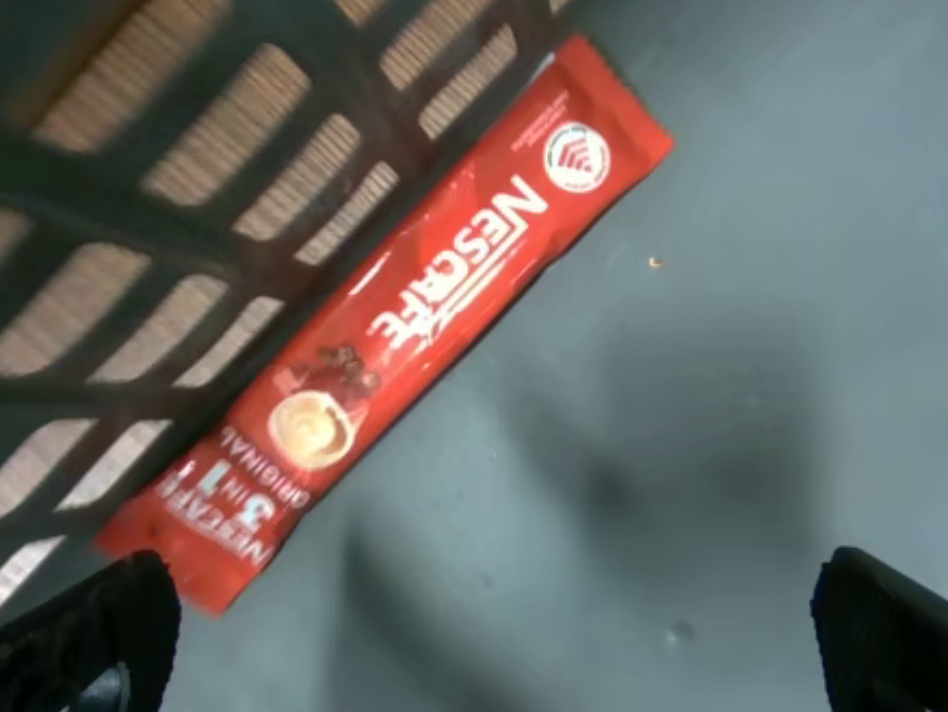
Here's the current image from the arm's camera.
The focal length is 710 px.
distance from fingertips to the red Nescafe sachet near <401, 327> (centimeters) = 8
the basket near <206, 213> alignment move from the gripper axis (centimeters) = left by 5, then up by 4
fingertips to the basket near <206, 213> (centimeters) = 7
